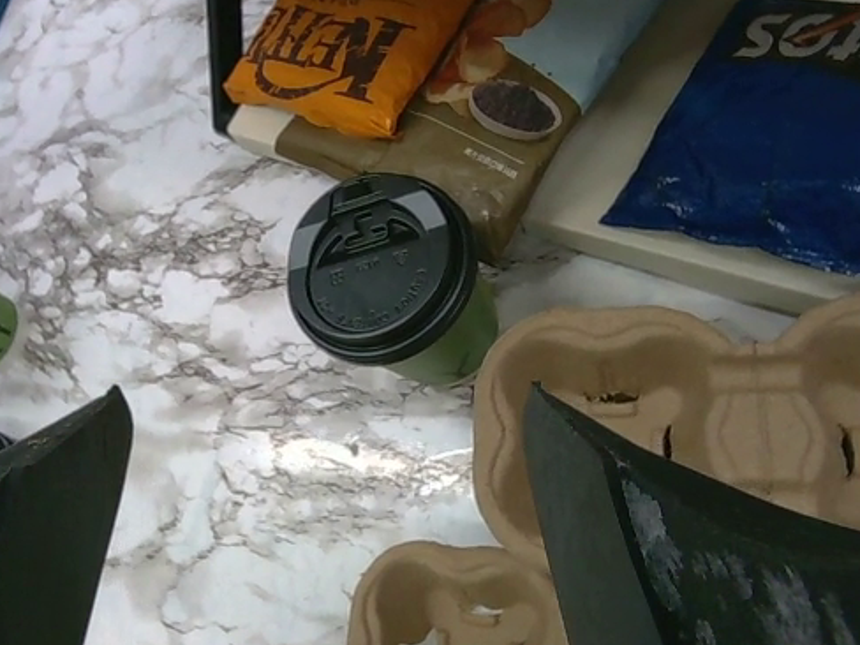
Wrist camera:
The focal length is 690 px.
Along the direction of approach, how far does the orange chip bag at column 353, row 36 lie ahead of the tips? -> roughly 31.0 cm
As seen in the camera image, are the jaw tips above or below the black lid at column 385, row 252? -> below
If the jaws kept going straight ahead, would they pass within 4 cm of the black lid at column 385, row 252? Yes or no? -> no
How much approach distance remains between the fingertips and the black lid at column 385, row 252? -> roughly 13.7 cm
